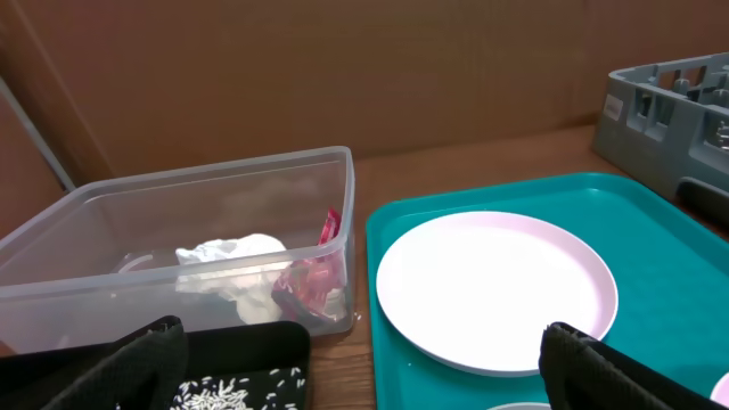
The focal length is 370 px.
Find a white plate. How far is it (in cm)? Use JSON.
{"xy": [494, 288], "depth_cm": 31.6}
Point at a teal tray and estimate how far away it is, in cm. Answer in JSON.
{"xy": [644, 222], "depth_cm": 36.4}
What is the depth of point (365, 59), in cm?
54.2
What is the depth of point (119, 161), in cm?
66.2
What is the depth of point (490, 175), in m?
0.50
